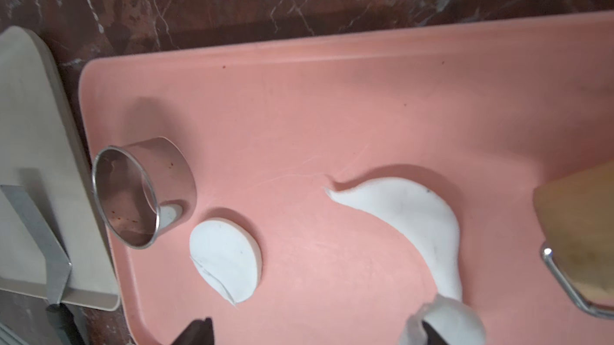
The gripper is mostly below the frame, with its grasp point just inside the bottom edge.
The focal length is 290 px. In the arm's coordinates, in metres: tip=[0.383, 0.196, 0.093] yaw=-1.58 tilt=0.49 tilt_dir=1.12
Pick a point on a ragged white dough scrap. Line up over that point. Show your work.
Ragged white dough scrap: pixel (396, 200)
Going straight down, the gripper lands at: (371, 224)
Gap right in the picture ≈ 0.013 m
Gap up in the picture ≈ 0.017 m
Picture right, in the arm's axes = (cos(yaw), sin(yaw)) = (cos(-1.58), sin(-1.58)) = (-0.009, -1.000)
Picture up, in the arm's axes = (-sin(yaw), cos(yaw)) = (1.000, -0.009)
Move = gap right · picture right + gap up · picture up = 0.013 · (-0.009, -1.000) + 0.017 · (1.000, -0.009) = (0.017, -0.013) m
New position = tip + move = (0.383, 0.196) + (0.017, -0.013) = (0.400, 0.183) m
Distance to move = √(0.017² + (-0.013)²) = 0.021 m
Already lined up (within 0.02 m)? 0.021 ≥ 0.02, so no
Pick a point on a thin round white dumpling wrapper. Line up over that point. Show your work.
Thin round white dumpling wrapper: pixel (225, 252)
Going straight down, the gripper lands at: (371, 224)
Gap right in the picture ≈ -0.105 m
Gap up in the picture ≈ -0.041 m
Picture right, in the arm's axes = (cos(yaw), sin(yaw)) = (cos(-1.58), sin(-1.58)) = (-0.009, -1.000)
Picture up, in the arm's axes = (-sin(yaw), cos(yaw)) = (1.000, -0.009)
Move = gap right · picture right + gap up · picture up = -0.105 · (-0.009, -1.000) + (-0.041) · (1.000, -0.009) = (-0.040, 0.105) m
New position = tip + move = (0.383, 0.196) + (-0.040, 0.105) = (0.343, 0.301) m
Distance to move = √((-0.040)² + 0.105²) = 0.112 m
Already lined up (within 0.02 m)? 0.112 ≥ 0.02, so no
